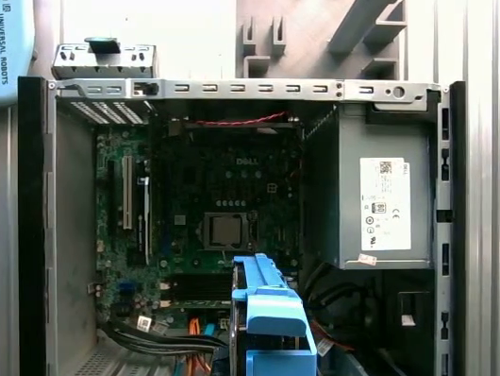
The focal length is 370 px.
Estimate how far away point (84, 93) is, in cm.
29.1
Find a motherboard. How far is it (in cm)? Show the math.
Pixel: (197, 197)
Edge pixels: (98, 227), (300, 228)
Apparent span = sqrt((300 - 98)^2 + (228 - 227)^2) = 202 px
Actual span ≈ 24.3 cm
Depth = focal length * actual span / apparent span = 370 * 24.3 / 202 = 44.5 cm
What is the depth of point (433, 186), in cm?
31.0
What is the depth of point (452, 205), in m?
0.304
